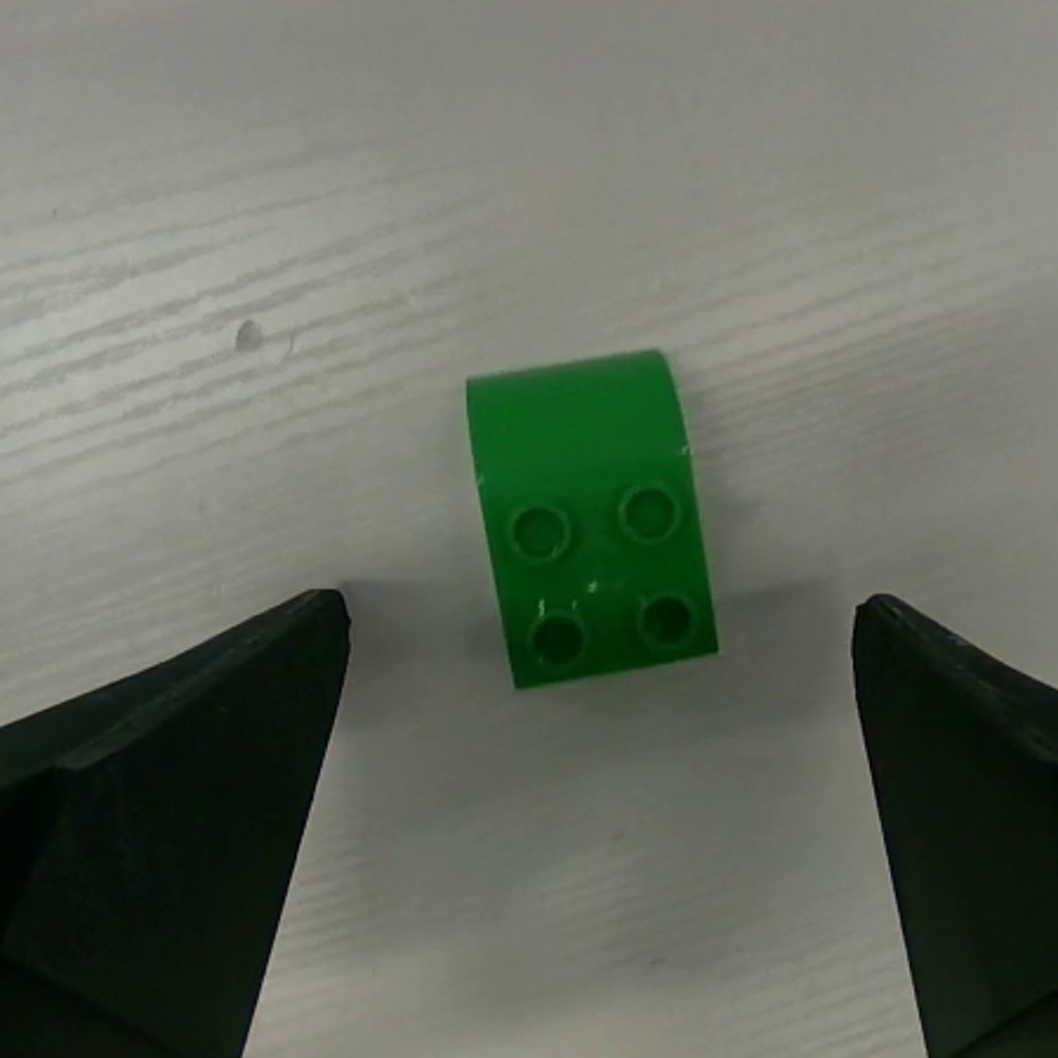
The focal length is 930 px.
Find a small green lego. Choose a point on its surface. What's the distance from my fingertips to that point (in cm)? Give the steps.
Where the fingertips would meet: pixel (592, 612), depth ~ 14.9 cm
Small green lego: pixel (580, 444), depth ~ 13.4 cm
Forward = object depth - fingertip depth = 13.4 - 14.9 = -1.5 cm
Right of the fingertips ~ -0.1 cm
Down from the fingertips ~ -2.6 cm
Straight-line distance = sqrt(forward**2 + right**2 + down**2) = sqrt((-1.5)**2 + (-0.1)**2 + (-2.6)**2) = 3.0 cm
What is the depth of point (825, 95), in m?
0.147
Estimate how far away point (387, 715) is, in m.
0.152
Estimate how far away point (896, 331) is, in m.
0.153
